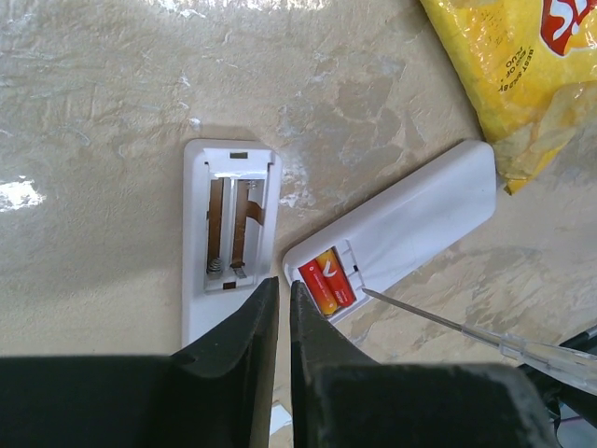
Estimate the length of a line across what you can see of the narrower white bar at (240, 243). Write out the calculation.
Physical span ≈ 3.7 cm
Endpoints: (182, 242), (273, 244)
Apparent span = √((273 − 182)² + (244 − 242)²) = 91 px
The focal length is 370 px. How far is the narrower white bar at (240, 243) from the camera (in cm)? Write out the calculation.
Distance = focal length × physical span ÷ apparent span = 370 × 3.7 ÷ 91 = 15.0 cm
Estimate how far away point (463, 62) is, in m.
0.17
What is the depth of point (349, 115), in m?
0.17
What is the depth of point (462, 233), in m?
0.22
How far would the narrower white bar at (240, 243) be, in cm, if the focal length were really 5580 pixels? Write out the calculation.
Distance = focal length × physical span ÷ apparent span = 5580 × 3.7 ÷ 91 = 226.9 cm
